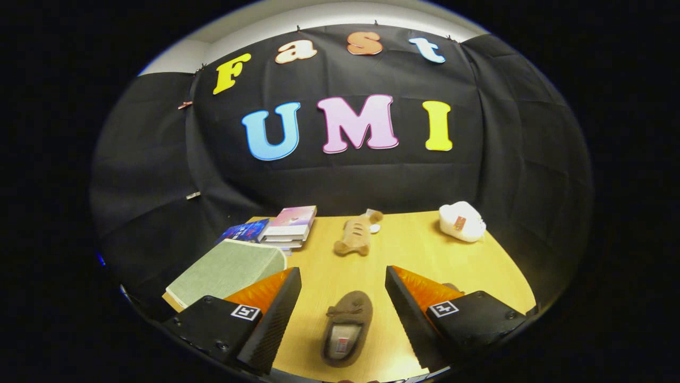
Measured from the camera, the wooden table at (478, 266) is 36 cm away.
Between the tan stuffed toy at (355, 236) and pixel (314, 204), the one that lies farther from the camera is pixel (314, 204).
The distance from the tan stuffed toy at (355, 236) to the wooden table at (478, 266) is 42 cm.
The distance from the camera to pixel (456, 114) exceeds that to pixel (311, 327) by 42 cm.
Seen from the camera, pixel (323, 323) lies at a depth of 29 cm.
